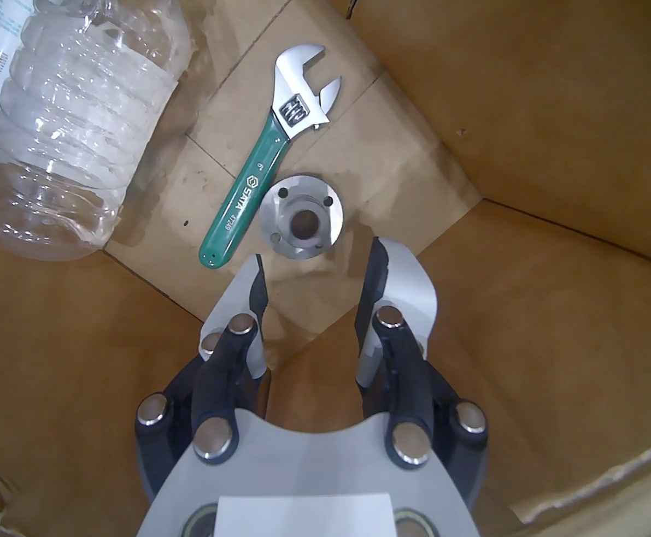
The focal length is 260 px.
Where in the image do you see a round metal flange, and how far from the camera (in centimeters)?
(300, 217), 16.4 centimeters

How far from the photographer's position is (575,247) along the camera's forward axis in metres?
0.111

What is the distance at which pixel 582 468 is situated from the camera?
0.070 metres

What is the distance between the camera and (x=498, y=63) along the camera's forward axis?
7.7 cm

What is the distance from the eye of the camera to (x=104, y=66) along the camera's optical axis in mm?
107

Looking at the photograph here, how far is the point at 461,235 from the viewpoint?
0.172 m

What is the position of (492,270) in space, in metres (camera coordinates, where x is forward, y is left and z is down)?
(0.140, -0.090, 0.001)

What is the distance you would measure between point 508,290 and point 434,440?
9.2 cm

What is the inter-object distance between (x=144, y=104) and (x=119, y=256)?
115 millimetres

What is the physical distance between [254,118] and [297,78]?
0.110 ft

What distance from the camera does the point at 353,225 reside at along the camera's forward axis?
179 mm

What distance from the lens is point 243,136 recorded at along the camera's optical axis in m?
0.153

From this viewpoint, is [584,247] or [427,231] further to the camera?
[427,231]

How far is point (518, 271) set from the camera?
0.128 metres

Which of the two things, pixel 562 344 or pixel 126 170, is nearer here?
pixel 562 344

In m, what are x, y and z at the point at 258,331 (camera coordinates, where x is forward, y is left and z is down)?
(0.085, 0.022, 0.020)

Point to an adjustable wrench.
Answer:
(261, 184)

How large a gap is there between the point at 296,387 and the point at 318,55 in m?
0.219

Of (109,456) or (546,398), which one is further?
(109,456)
